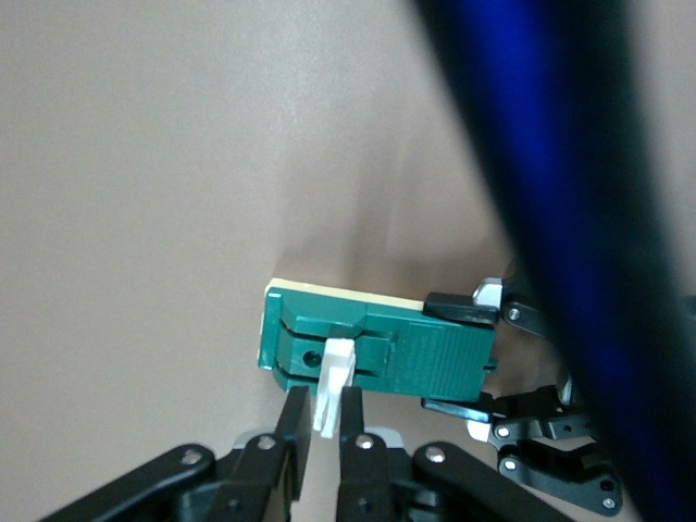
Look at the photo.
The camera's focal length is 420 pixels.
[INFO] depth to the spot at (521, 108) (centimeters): 21.3
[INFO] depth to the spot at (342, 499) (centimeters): 8.9
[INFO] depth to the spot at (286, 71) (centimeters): 21.1
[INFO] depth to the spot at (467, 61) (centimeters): 20.8
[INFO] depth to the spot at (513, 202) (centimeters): 22.4
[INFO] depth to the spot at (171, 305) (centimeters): 23.9
